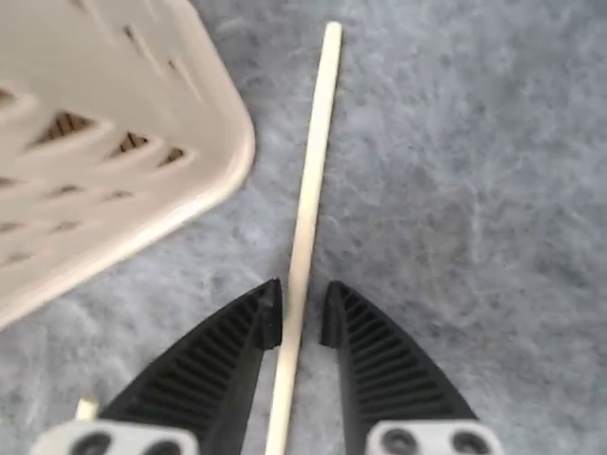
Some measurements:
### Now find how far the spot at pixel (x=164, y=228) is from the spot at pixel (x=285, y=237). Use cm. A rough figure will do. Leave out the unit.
4

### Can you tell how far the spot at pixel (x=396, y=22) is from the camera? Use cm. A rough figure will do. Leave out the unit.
12

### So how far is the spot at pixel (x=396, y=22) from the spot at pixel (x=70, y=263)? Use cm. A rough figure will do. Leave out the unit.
12

